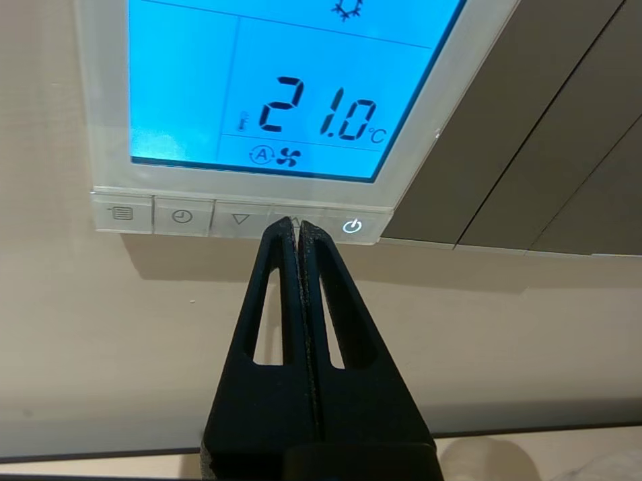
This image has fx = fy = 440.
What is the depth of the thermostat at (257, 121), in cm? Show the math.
Physical span ~ 8.6 cm
Edges: (87, 121), (446, 121)
Span in the image = 446 - 87 = 359 px
Depth = focal length * physical span / span in the image = 440 * 8.6 / 359 = 10.5 cm
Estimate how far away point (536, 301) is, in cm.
21.5
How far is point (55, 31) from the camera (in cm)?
9.8
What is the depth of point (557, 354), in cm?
26.6
